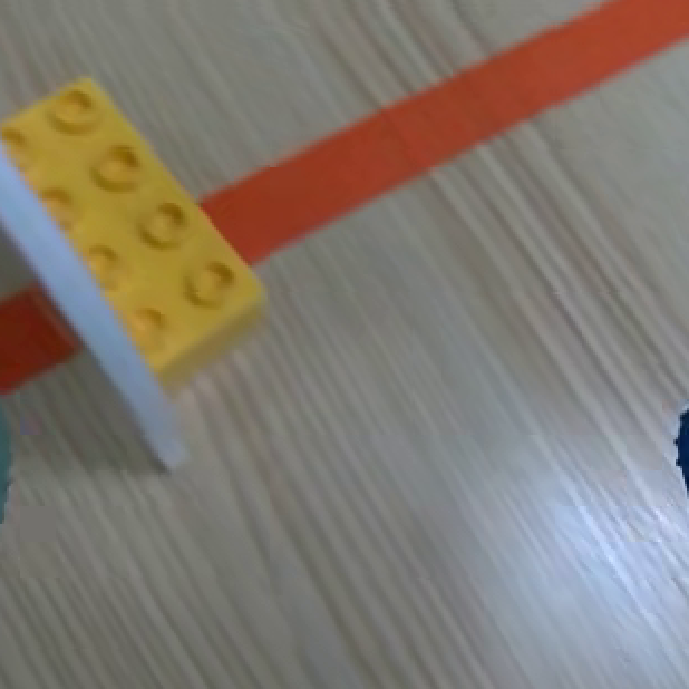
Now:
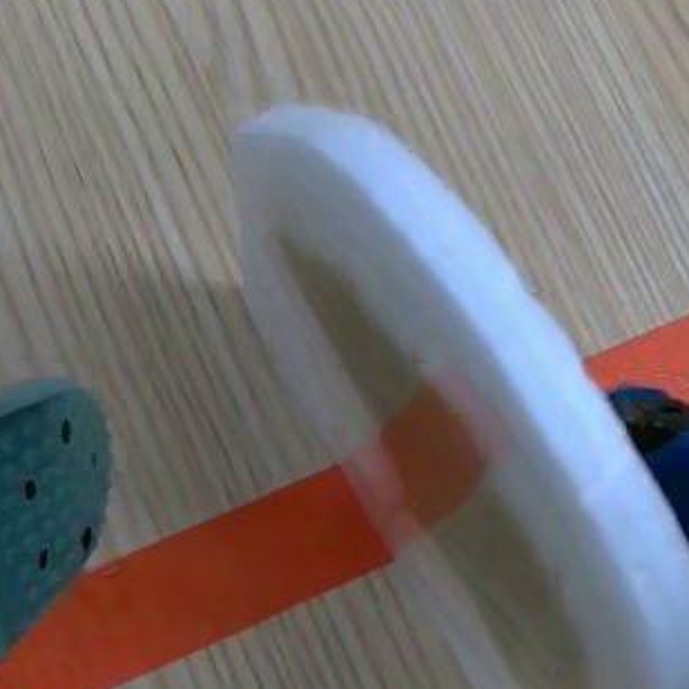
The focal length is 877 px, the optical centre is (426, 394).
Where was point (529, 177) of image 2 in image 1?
[174, 54]
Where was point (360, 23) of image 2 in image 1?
out of view
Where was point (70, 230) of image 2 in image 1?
out of view
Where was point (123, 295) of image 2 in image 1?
out of view
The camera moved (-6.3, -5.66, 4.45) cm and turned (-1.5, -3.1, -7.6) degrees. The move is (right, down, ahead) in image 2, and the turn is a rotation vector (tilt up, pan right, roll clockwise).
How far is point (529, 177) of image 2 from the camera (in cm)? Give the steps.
In image 1: (174, 54)
Lens distortion: small
Without the rotation = (174, 54) rotated by (1.5, 3.1, 7.6) degrees = (270, 5)
Shift in x = 270 - 529 = -259 px
Pixels from centre = 270 - 426 = -156 px
Depth = (focal length * move right - pixels from centre * move ahead) / shift = (877 * (-6.3) - (-156) * 4.45) / (-259) = (-5525.1 - (-694.2)) / (-259) = -4830.9 / (-259) = 18.7 cm
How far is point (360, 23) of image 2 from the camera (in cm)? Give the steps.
In image 1: out of view, so can't triangulate
Estimated depth: about 18.8 cm
